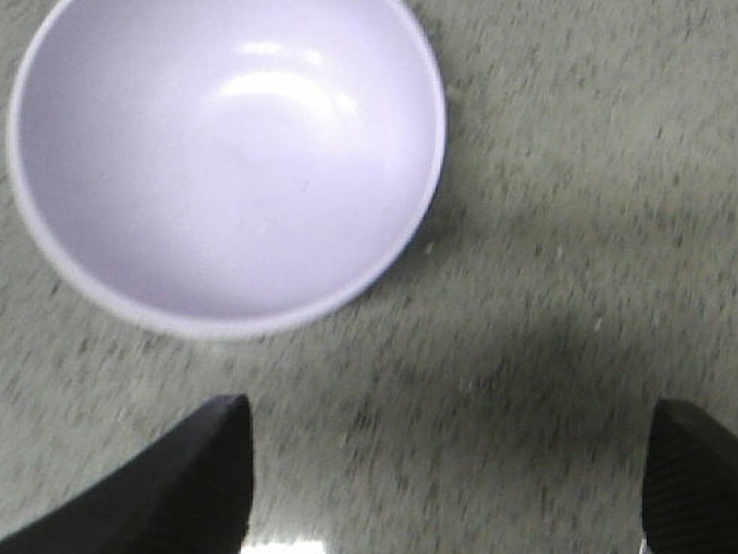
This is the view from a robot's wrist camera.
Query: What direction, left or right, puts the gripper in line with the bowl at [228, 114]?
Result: Left
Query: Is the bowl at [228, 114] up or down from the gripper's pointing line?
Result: Up
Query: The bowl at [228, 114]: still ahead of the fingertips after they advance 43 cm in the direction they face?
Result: No
